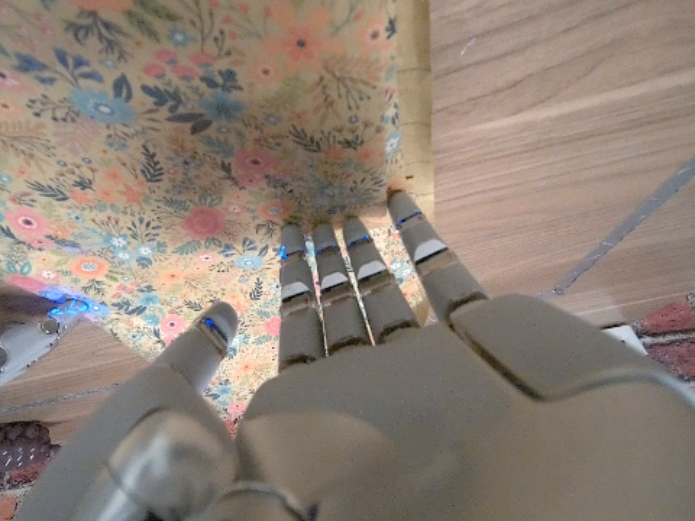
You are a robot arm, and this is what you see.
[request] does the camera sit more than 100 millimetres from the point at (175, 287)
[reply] Yes.
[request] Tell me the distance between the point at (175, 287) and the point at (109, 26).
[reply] 125 millimetres.
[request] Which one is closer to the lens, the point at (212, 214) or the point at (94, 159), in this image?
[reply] The point at (94, 159).
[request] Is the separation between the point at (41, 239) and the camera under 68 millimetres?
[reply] No.
